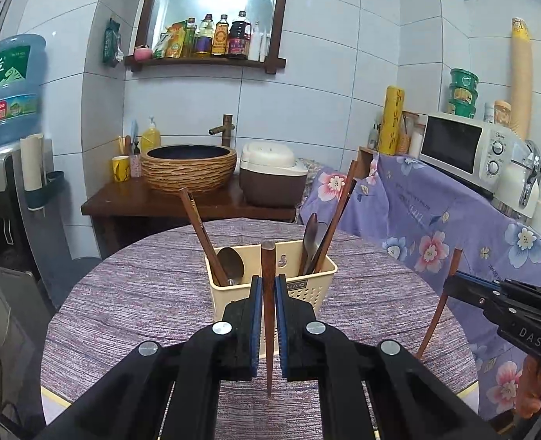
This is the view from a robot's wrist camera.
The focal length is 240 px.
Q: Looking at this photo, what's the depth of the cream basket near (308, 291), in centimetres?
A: Approximately 26 centimetres
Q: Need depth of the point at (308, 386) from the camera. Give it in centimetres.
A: Approximately 26 centimetres
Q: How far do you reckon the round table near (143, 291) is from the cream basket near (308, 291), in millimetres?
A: Approximately 306 millimetres
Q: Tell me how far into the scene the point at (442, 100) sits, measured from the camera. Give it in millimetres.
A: Approximately 817 millimetres
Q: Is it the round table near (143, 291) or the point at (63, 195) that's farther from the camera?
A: The point at (63, 195)
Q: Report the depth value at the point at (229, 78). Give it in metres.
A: Approximately 0.99 metres
